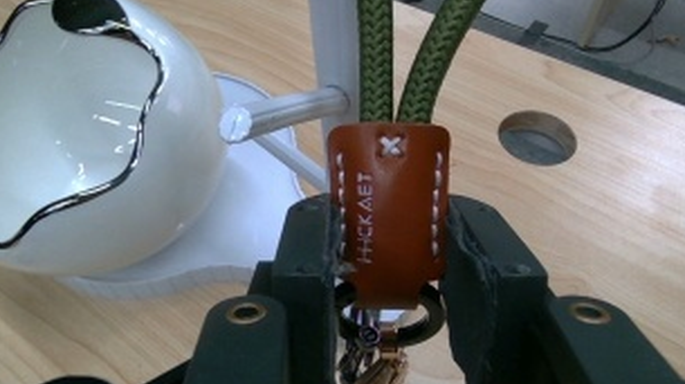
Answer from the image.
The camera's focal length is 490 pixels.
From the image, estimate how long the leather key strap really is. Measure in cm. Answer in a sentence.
The real-world length of the leather key strap comes to approximately 3.5 centimeters.
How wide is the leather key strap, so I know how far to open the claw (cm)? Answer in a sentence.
The true width of the leather key strap is 2.0 centimeters.
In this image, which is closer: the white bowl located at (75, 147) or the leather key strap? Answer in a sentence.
Between the white bowl located at (75, 147) and the leather key strap, the one more in the foreground is the leather key strap.
